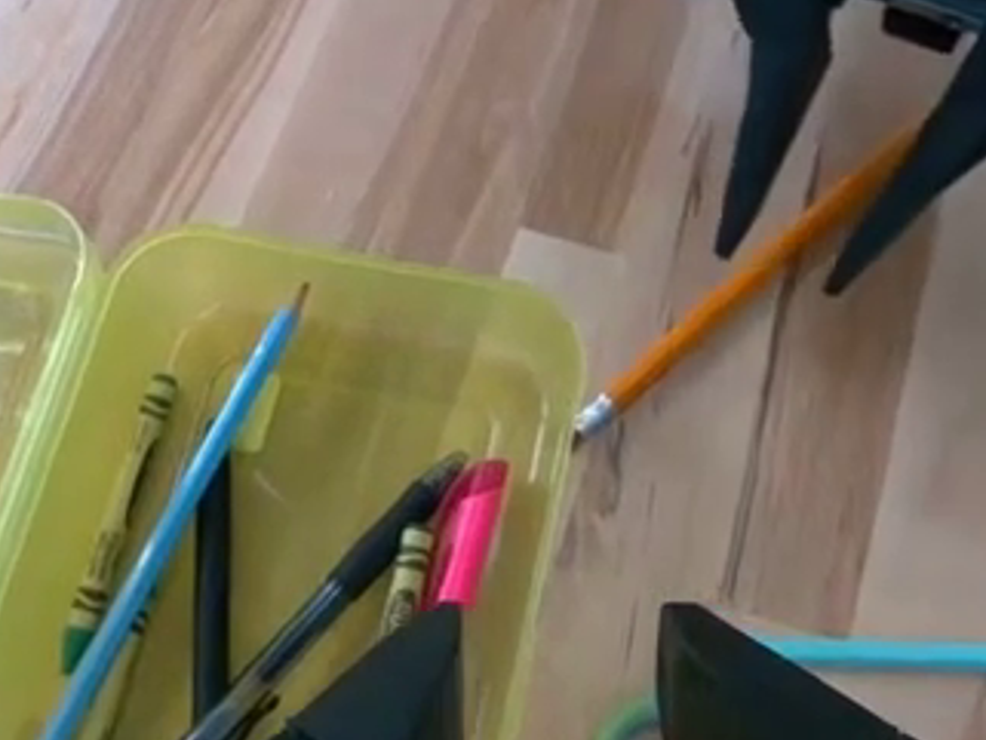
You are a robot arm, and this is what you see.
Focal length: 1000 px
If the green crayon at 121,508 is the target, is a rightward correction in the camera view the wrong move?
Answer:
yes
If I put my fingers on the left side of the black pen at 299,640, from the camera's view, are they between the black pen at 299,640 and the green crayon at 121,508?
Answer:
yes
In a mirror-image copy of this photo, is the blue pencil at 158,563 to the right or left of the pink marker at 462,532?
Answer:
right
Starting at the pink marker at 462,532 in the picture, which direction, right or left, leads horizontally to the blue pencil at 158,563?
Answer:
left
